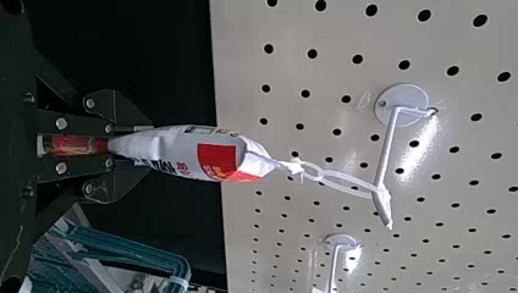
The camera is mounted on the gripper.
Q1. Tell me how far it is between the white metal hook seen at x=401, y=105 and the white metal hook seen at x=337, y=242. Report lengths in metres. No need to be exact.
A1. 0.17

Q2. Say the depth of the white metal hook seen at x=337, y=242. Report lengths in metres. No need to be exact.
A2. 0.29

